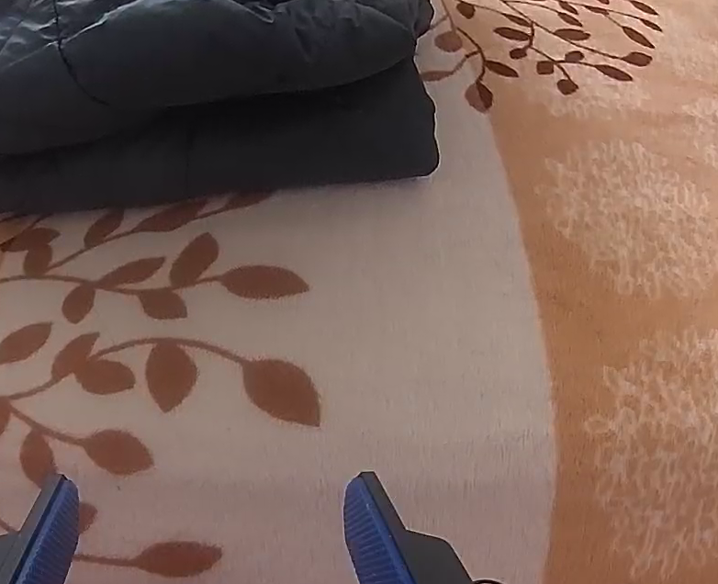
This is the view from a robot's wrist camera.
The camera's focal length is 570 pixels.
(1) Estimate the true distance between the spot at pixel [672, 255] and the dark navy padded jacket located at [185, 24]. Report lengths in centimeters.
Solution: 23.1 centimetres.
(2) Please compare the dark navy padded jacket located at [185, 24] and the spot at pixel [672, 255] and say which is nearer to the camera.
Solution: The dark navy padded jacket located at [185, 24].
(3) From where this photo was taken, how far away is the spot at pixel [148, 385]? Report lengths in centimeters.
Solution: 20.8 centimetres.
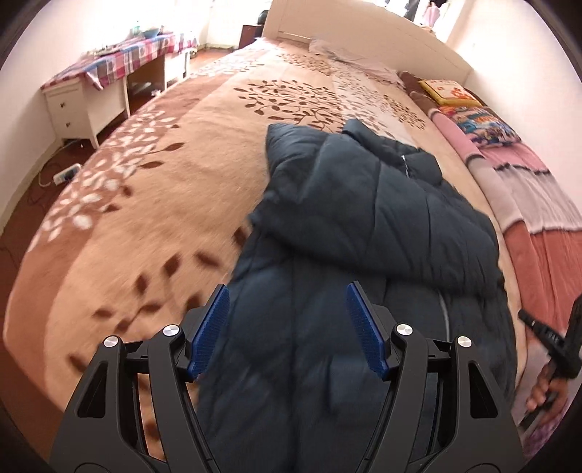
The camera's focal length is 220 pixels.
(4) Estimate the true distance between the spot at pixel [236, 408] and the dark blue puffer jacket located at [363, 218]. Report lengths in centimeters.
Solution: 20.7 centimetres.
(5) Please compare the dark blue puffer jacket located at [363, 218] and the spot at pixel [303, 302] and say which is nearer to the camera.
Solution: The spot at pixel [303, 302].
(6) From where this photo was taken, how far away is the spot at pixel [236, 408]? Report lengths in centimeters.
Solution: 12.0 centimetres.
